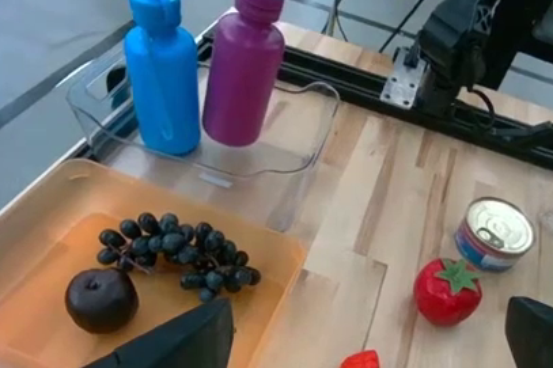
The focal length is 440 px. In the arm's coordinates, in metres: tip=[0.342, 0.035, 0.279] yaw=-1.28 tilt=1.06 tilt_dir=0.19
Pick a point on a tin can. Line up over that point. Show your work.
Tin can: at (495, 234)
Spot straight below the gripper: below the image
Offset right in the image ≈ 0.220 m
Offset up in the image ≈ 0.269 m
Image right, in the arm's axes = (cos(yaw), sin(yaw)) = (cos(-1.28), sin(-1.28)) = (0.287, -0.958)
Image up, in the arm's axes = (-sin(yaw), cos(yaw)) = (0.958, 0.287)
Move = offset right * image right + offset up * image up = 0.220 * (0.287, -0.958) + 0.269 * (0.958, 0.287) = (0.321, -0.134) m
New position = tip + move = (0.342, 0.035) + (0.321, -0.134) = (0.663, -0.099) m
Distance to move = sqrt(0.321^2 + (-0.134)^2) = 0.348 m
Lined up already (within 0.02 m)? 0.348 >= 0.02, so no
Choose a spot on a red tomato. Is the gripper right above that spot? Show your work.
Red tomato: at (447, 291)
Spot straight below the gripper: below the image
Offset right in the image ≈ 0.141 m
Offset up in the image ≈ 0.175 m
Image right, in the arm's axes = (cos(yaw), sin(yaw)) = (cos(-1.28), sin(-1.28)) = (0.287, -0.958)
Image up, in the arm's axes = (-sin(yaw), cos(yaw)) = (0.958, 0.287)
Move = offset right * image right + offset up * image up = 0.141 * (0.287, -0.958) + 0.175 * (0.958, 0.287) = (0.208, -0.085) m
New position = tip + move = (0.342, 0.035) + (0.208, -0.085) = (0.550, -0.050) m
Distance to move = sqrt(0.208^2 + (-0.085)^2) = 0.225 m
Lined up (within 0.02 m)? 0.225 >= 0.02, so no
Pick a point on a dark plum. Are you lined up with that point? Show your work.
Dark plum: at (101, 300)
Spot straight below the gripper: below the image
Offset right in the image ≈ -0.162 m
Offset up in the image ≈ 0.134 m
Image right, in the arm's axes = (cos(yaw), sin(yaw)) = (cos(-1.28), sin(-1.28)) = (0.287, -0.958)
Image up, in the arm's axes = (-sin(yaw), cos(yaw)) = (0.958, 0.287)
Move = offset right * image right + offset up * image up = -0.162 * (0.287, -0.958) + 0.134 * (0.958, 0.287) = (0.082, 0.194) m
New position = tip + move = (0.342, 0.035) + (0.082, 0.194) = (0.424, 0.229) m
Distance to move = sqrt(0.082^2 + 0.194^2) = 0.211 m
Lined up (within 0.02 m)? 0.211 >= 0.02, so no
